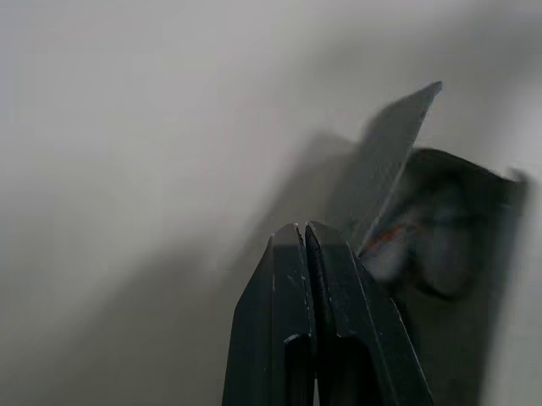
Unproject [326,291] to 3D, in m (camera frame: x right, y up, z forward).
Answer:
(0.010, -0.017, 0.064)

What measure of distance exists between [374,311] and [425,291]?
3.24 inches

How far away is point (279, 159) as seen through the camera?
175 millimetres

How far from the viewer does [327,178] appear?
0.562 ft

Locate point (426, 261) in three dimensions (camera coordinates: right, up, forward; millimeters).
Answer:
(63, -24, 136)

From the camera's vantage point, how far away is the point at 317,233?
0.08m

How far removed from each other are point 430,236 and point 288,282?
9.7 cm

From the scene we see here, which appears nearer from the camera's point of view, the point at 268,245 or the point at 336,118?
the point at 268,245

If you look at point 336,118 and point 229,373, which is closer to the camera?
point 229,373

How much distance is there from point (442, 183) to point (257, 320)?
117mm

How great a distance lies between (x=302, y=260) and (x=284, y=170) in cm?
10.3

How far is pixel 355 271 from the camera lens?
2.72 inches

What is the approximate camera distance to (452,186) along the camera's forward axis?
0.469 feet

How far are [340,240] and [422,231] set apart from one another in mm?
80

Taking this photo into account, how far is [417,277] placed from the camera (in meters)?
0.13

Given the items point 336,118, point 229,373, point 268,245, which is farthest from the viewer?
point 336,118

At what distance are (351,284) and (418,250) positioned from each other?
86mm

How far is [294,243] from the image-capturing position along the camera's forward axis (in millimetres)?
78

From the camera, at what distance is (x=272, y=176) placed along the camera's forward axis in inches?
6.71

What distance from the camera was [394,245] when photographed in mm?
139

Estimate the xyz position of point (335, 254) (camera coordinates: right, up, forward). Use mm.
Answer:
(14, -11, 73)

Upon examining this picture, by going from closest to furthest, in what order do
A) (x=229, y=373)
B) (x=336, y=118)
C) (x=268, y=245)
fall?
(x=229, y=373), (x=268, y=245), (x=336, y=118)
